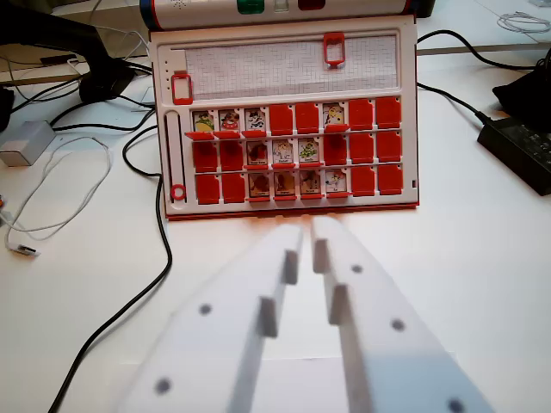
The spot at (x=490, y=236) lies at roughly 328 millimetres from the camera.
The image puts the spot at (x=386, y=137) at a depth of 347 millimetres.
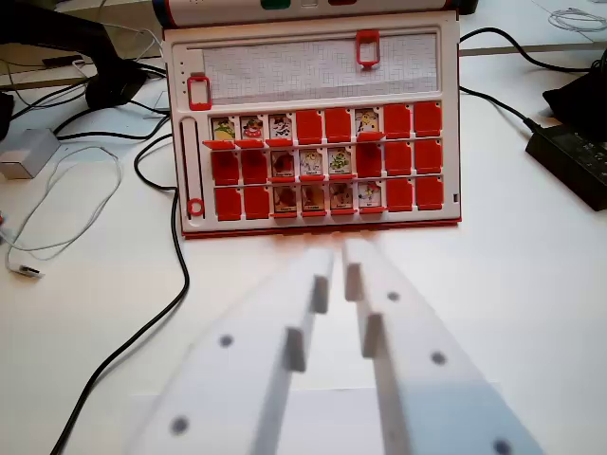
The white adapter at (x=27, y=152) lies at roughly 450 millimetres from the camera.
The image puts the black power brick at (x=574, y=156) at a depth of 370 millimetres.
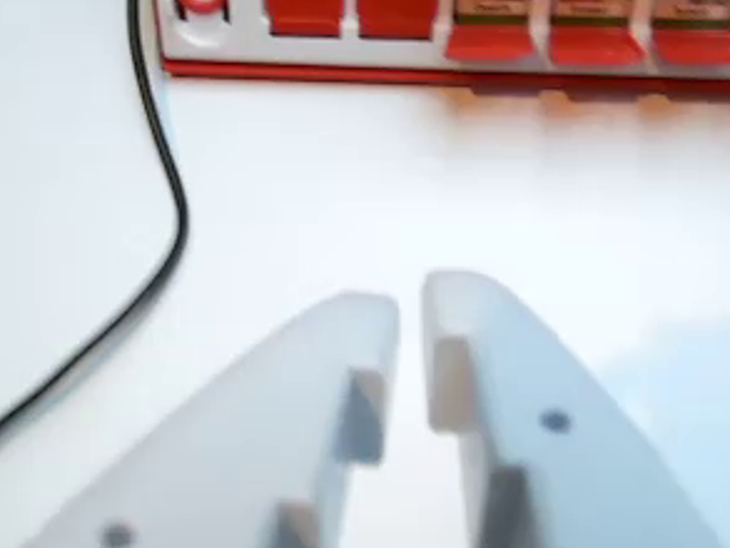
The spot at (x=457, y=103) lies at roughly 298 millimetres from the camera.
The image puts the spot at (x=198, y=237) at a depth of 299 millimetres.
